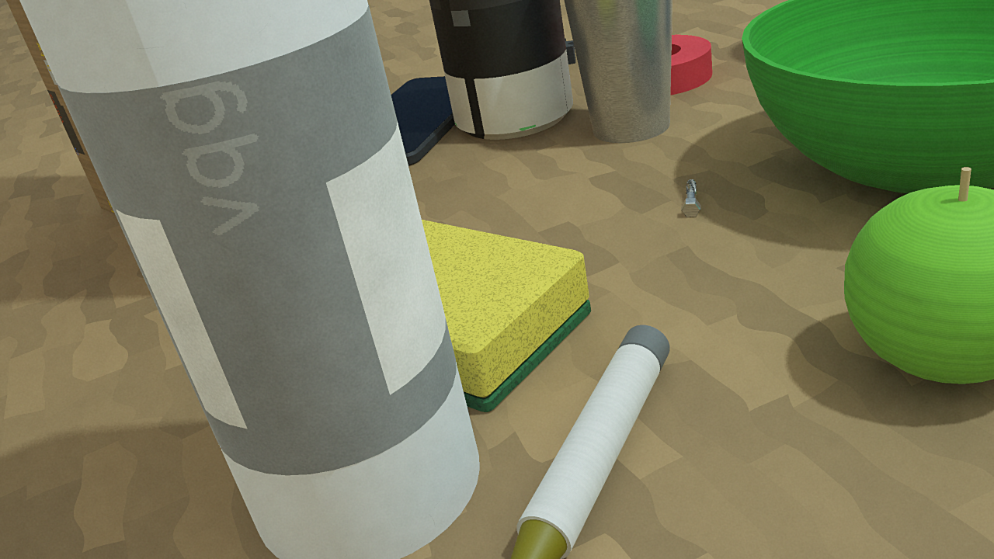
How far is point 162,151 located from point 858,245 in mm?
209

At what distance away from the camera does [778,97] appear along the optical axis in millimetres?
366

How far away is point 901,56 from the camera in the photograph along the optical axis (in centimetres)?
45.1

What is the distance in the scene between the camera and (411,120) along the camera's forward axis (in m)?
0.565

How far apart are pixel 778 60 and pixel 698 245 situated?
126mm

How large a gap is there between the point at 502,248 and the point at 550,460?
0.330 feet

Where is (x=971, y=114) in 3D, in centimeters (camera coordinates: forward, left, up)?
(31.5, -17.6, 6.1)

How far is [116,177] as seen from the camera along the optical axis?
0.195 m

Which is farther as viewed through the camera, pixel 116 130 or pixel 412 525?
pixel 412 525

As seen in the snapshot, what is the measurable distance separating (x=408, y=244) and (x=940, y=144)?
0.224 metres

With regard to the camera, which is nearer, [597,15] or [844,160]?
[844,160]

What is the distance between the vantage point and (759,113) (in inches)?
19.46

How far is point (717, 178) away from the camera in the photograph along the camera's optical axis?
43.2 centimetres

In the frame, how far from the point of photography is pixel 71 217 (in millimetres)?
545

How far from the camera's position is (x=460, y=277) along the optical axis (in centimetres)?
33.2

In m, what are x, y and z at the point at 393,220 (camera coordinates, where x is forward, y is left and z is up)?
(0.217, 0.026, 0.015)

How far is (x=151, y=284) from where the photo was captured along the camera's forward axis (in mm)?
215

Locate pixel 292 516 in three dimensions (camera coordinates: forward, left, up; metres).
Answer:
(0.243, 0.058, -0.068)

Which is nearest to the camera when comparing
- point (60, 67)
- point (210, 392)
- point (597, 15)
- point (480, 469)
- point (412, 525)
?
point (60, 67)

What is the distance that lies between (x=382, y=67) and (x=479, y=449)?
0.135m

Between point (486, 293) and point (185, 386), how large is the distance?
13.6 centimetres

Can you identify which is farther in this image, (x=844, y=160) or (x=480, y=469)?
(x=844, y=160)

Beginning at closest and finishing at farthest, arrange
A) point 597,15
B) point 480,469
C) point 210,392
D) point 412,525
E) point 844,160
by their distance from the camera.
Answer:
point 210,392, point 412,525, point 480,469, point 844,160, point 597,15
